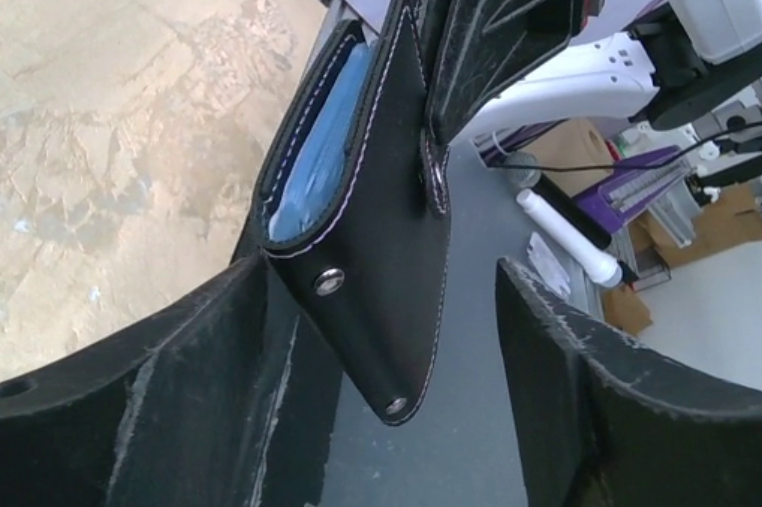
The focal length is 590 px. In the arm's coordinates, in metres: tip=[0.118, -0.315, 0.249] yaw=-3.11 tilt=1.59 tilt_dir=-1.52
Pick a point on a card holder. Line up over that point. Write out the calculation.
Card holder: pixel (363, 259)
Where the gripper would land: (378, 271)
Offset right in the image ≈ -0.017 m
Offset up in the image ≈ -0.012 m, after correcting for the viewing angle (in raw pixels, the point is above the landing spot)
Image right, in the arm's axes = (cos(yaw), sin(yaw)) = (cos(-3.11), sin(-3.11)) = (-1.000, -0.032)
Image up, in the arm's axes = (-sin(yaw), cos(yaw)) = (0.032, -1.000)
Move = offset right · image right + offset up · image up = -0.017 · (-1.000, -0.032) + (-0.012) · (0.032, -1.000) = (0.017, 0.013) m
New position = tip + move = (0.118, -0.315) + (0.017, 0.013) = (0.135, -0.302) m
Distance to move = √(0.017² + 0.013²) = 0.021 m
Lined up before the move (within 0.02 m)? 0.021 ≥ 0.02, so no
